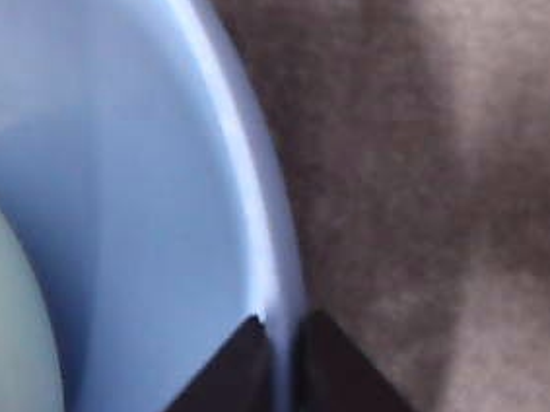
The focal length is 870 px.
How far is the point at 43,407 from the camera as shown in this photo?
0.152 metres

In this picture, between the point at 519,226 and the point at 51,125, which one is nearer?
the point at 519,226

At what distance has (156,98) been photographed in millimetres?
149

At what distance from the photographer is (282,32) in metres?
0.157

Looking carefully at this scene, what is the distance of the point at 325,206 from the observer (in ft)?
0.503

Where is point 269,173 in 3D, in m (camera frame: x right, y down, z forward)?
(-0.001, -0.005, 0.131)

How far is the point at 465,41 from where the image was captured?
5.40 inches

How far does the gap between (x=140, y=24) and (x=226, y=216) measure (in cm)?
3.6

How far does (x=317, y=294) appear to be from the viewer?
6.10 inches

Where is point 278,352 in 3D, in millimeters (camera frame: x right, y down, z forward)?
(1, 19, 117)

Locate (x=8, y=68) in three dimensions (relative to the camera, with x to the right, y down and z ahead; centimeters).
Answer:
(-5.3, -2.7, 17.4)

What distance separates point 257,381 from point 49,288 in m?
0.080

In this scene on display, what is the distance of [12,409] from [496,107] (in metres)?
0.089

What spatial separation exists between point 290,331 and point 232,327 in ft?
0.079

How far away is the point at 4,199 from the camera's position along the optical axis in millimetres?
179

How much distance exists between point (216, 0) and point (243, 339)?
7.7 centimetres

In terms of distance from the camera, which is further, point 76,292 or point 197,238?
point 76,292

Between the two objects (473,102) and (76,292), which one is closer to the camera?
(473,102)

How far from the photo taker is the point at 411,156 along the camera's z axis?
14.3 centimetres

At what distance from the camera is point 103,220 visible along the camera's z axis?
0.161 meters

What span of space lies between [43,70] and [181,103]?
0.037 m
